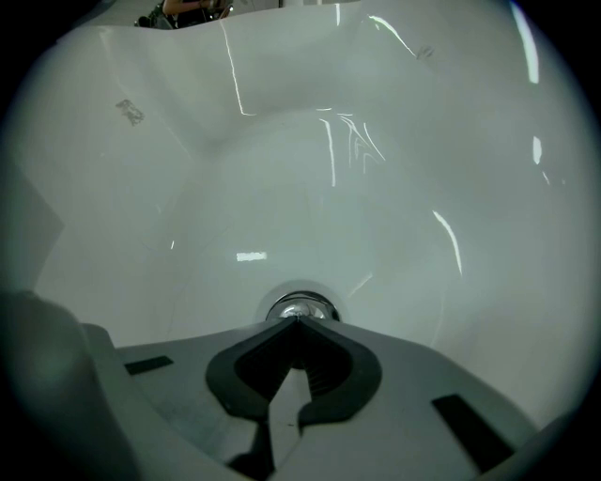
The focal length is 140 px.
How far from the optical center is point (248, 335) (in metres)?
0.078

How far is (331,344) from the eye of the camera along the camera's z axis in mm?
75

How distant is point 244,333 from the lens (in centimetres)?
7.9

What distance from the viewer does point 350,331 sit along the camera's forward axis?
0.081 meters

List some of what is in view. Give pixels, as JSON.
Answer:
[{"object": "glossy white bathtub", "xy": [412, 160]}, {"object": "drain stopper", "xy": [299, 306]}]

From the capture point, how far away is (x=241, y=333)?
0.079m

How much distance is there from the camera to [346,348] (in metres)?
0.069
